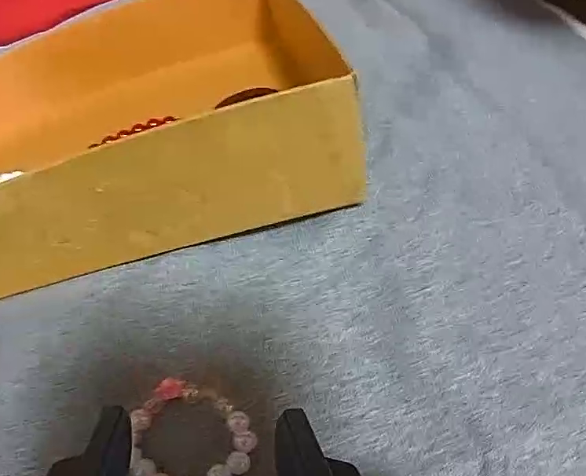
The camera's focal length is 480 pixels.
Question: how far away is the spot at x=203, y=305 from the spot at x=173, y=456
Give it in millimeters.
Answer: Just about 63 mm.

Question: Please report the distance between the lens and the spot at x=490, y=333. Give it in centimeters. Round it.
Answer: Roughly 17 cm from the viewpoint.

